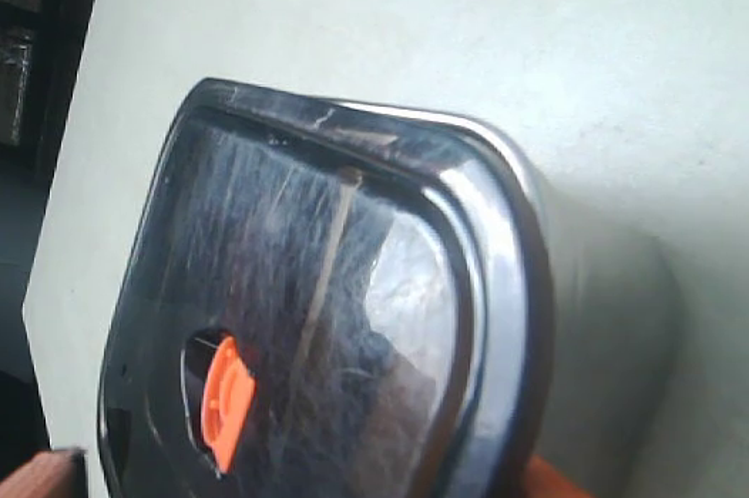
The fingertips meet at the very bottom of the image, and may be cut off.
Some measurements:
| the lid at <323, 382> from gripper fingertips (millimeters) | 21 |
